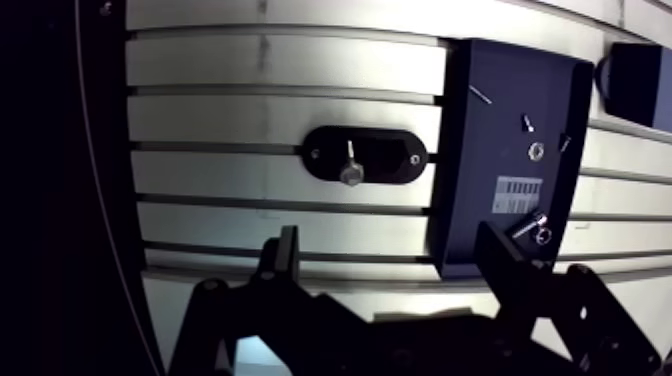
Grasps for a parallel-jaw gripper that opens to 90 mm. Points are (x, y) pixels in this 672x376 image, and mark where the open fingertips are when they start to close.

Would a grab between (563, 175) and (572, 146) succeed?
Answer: No

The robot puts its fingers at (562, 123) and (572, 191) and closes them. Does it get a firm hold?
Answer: No

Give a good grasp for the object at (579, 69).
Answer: [[541, 177], [591, 140]]

